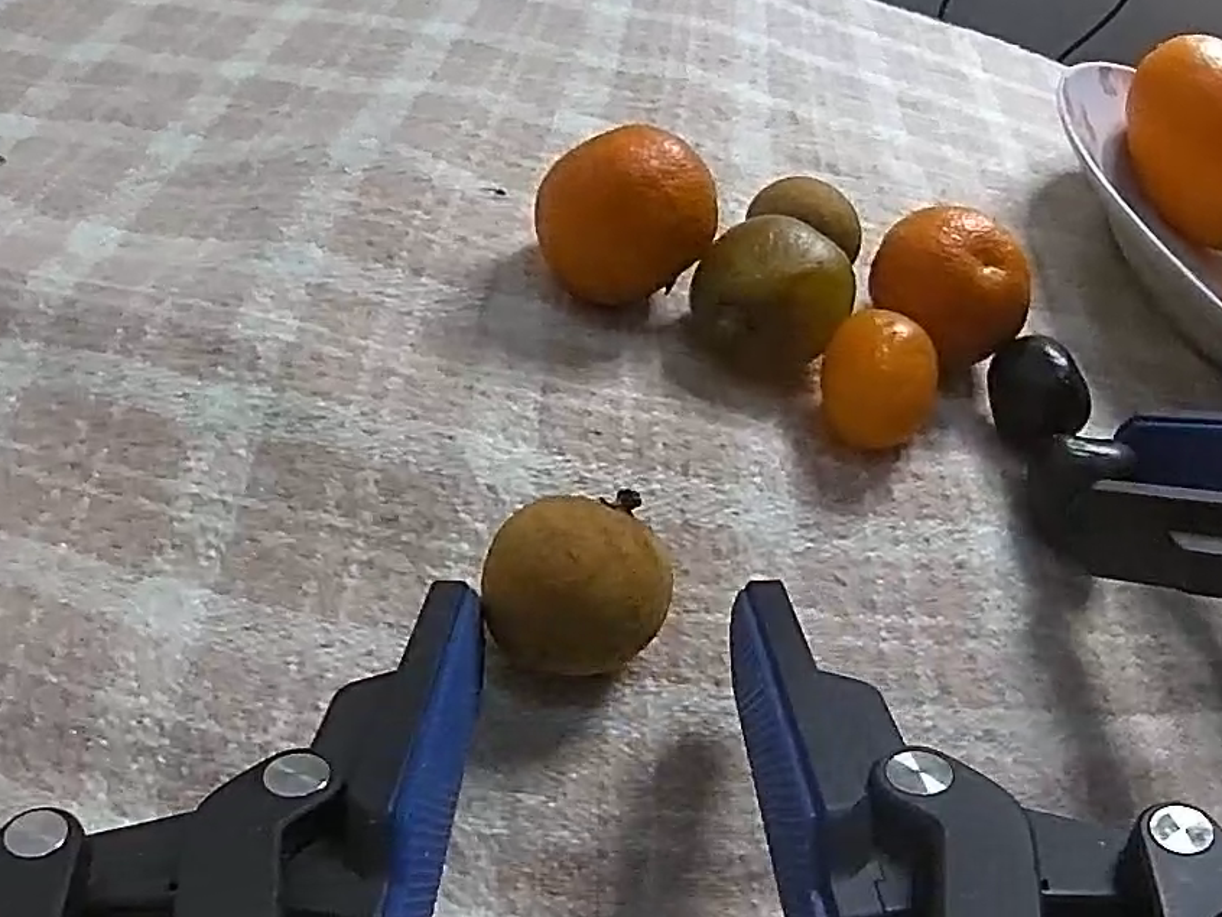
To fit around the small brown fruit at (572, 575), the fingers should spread 3 centimeters.
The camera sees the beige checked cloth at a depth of 14 centimeters.
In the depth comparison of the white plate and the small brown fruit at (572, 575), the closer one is the small brown fruit.
